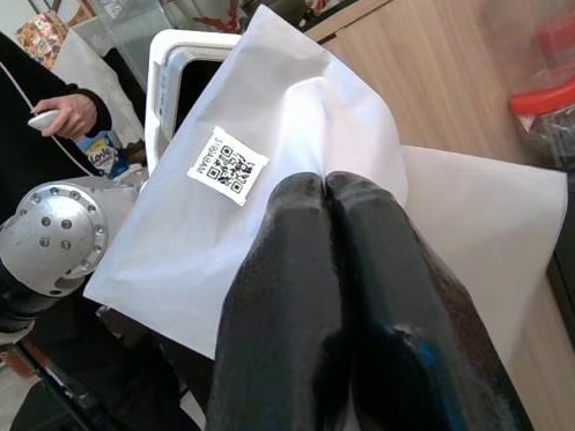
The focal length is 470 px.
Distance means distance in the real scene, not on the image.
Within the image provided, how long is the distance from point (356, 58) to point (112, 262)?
0.459 meters

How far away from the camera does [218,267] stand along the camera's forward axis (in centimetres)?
10.6

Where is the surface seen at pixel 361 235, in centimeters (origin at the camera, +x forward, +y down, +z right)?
(6.9, 0.3, 1.1)

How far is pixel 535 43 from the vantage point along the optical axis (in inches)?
23.91

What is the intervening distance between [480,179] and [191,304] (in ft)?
0.260

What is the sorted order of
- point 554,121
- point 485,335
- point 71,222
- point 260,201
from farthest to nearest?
point 554,121
point 71,222
point 260,201
point 485,335

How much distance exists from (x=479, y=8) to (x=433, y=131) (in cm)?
19.3

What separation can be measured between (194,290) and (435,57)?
54.8 cm

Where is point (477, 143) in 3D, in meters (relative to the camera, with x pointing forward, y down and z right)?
(0.603, -0.093, 0.245)

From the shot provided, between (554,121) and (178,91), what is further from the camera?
(554,121)

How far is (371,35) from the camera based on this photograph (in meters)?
0.519

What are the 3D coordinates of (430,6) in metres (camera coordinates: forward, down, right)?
(0.565, -0.254, 0.173)

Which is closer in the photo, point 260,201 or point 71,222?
point 260,201

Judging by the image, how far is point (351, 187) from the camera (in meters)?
0.083

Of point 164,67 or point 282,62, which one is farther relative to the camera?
point 164,67

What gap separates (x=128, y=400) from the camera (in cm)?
112.9

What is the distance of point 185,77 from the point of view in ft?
0.553

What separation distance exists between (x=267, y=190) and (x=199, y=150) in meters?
0.019

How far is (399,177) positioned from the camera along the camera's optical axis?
12.0 centimetres

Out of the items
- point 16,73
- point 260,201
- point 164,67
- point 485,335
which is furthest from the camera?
point 16,73

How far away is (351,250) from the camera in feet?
0.225

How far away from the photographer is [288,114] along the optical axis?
0.119 metres

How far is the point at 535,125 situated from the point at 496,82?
0.254ft
